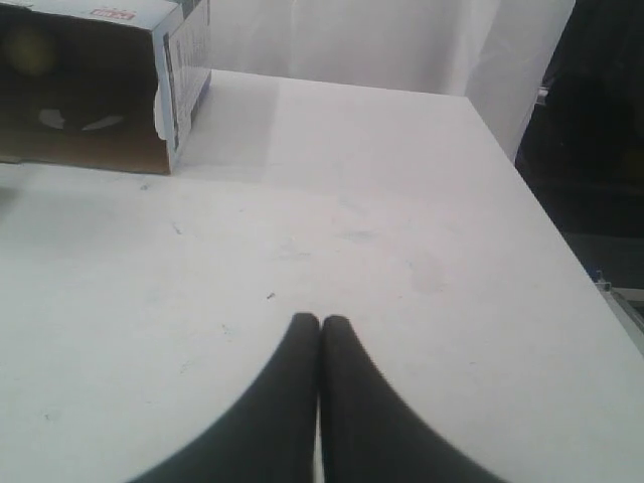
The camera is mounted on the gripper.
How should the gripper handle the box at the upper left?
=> Grip it gently by its sides so the thin cardboard doesn't get crushed.
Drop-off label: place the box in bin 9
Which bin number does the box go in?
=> Bin 9
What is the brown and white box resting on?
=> It's sitting on the white tabletop.
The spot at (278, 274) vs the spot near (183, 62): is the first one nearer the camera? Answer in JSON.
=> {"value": true}
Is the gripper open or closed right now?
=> Closed, the fingertips are together.
